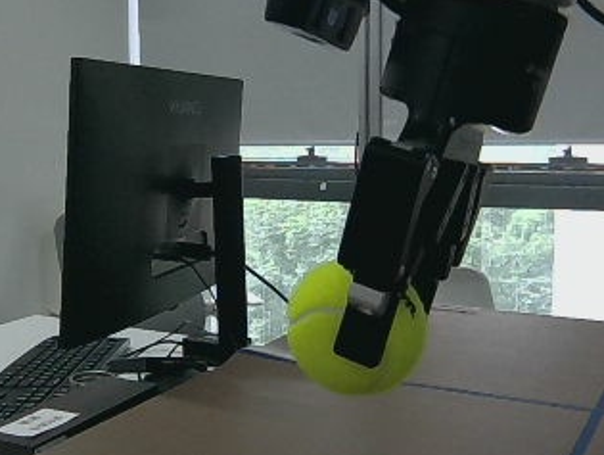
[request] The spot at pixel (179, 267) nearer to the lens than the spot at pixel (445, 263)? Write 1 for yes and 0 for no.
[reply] 0
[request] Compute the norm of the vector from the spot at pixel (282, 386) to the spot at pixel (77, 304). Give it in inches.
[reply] 9.4
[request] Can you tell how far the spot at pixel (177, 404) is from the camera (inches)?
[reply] 34.5
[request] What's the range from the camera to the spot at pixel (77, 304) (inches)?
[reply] 37.6
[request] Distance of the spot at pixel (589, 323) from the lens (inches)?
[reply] 48.2
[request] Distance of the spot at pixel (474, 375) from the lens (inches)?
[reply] 38.9
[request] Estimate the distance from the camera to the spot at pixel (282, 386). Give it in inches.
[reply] 36.9
